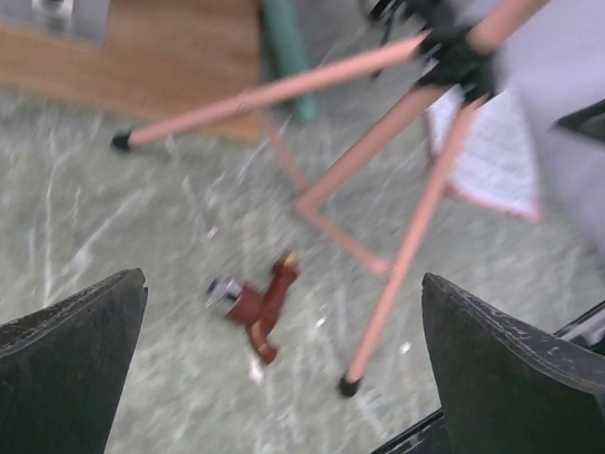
The point at 483,258 is further than the point at 541,341 by how much? Measure in centimeters. Return JSON. -> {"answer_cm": 55.0}
From this vantage point, how far off is the point at 572,260? Measure in centimeters. Return JSON. -> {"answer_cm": 73.1}
Depth to the point at 88,355, please. Measure in centimeters. Return JSON. -> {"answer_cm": 11.0}
The point at 317,61 or the point at 169,108, which one's closer? Return JSON. -> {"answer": "point at 169,108"}
